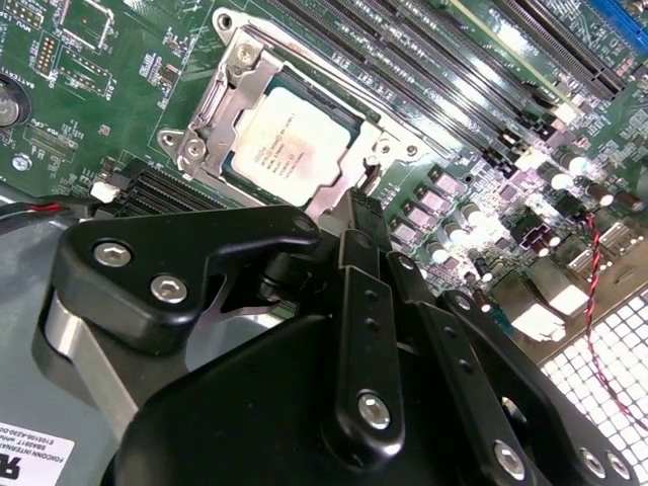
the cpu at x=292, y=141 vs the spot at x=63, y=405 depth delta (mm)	35
